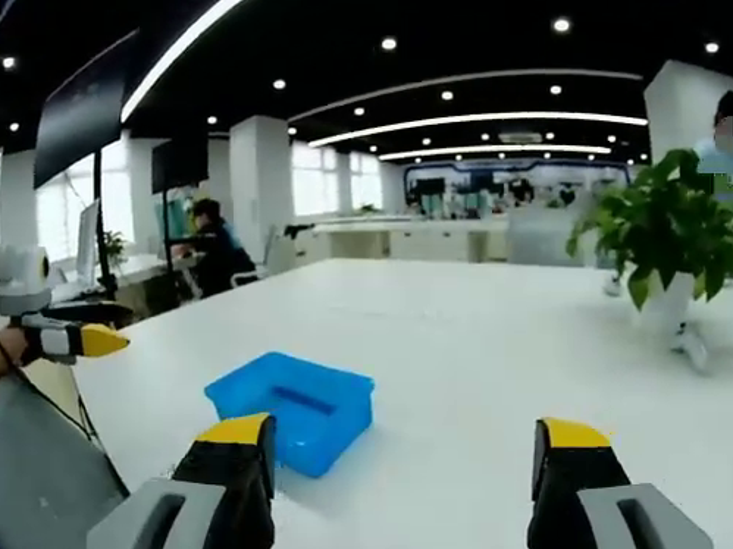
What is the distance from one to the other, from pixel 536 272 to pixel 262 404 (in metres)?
0.914

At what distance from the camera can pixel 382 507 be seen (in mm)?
205

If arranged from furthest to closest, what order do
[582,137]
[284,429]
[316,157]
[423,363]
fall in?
[316,157] > [582,137] > [423,363] > [284,429]

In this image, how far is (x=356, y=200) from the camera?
5288 millimetres

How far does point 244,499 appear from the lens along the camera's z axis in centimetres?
8.0

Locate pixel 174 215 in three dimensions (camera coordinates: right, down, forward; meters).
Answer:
(-1.239, -0.366, 1.676)

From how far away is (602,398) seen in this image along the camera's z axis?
10.95 inches

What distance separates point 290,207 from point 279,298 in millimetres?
3801

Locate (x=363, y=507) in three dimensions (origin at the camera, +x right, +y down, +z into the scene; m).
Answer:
(-0.009, 0.194, 0.206)

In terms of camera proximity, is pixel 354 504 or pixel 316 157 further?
pixel 316 157

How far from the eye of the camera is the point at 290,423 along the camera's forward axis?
0.322 m

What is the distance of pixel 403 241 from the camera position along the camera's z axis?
2.970 metres

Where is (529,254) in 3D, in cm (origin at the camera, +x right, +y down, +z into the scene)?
(91.2, -11.0, 156.6)

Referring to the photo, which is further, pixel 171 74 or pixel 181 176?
pixel 171 74

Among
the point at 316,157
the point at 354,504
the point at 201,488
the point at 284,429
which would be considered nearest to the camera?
the point at 201,488

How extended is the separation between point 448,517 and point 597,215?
59.9cm

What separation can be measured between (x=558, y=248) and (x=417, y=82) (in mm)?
2986

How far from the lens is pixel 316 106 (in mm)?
3979

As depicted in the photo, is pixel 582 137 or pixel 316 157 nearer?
pixel 582 137

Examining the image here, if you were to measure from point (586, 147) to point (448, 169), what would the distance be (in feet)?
8.115

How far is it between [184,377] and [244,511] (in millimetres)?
439

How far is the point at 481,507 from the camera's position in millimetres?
188

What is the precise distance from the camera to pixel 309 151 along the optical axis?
511.3 cm
